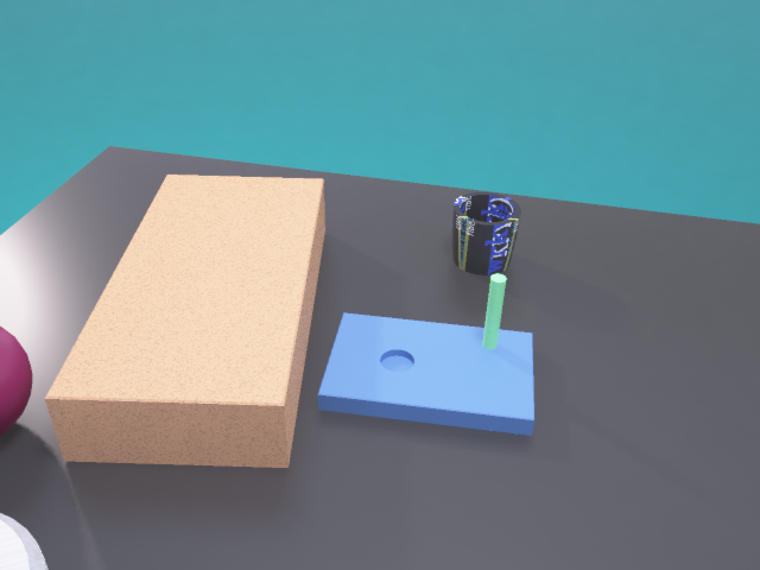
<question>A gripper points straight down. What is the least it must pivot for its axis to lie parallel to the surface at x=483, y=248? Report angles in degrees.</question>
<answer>about 3°</answer>
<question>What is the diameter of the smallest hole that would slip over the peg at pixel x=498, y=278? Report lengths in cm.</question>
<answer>about 0.7 centimeters</answer>
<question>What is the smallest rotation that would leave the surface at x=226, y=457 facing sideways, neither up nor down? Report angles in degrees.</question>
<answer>about 0°</answer>
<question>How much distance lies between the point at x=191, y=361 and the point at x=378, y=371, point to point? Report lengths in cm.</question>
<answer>about 8.8 centimeters</answer>
